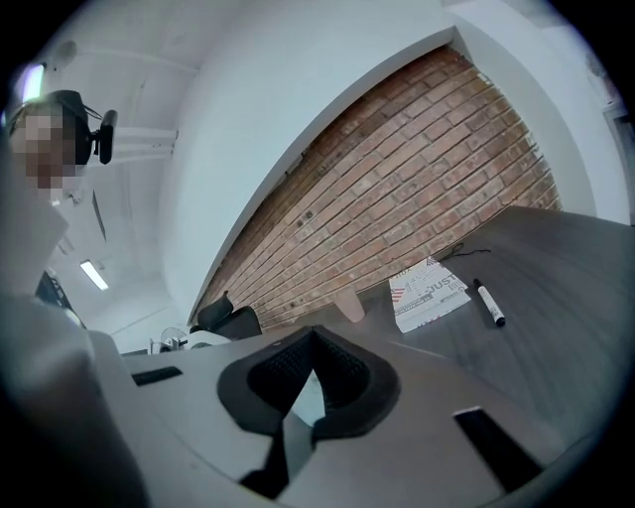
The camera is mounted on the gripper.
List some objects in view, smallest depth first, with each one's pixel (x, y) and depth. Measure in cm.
1. white cardboard box: [427, 291]; 31.1 cm
2. black office chair: [220, 317]; 83.9 cm

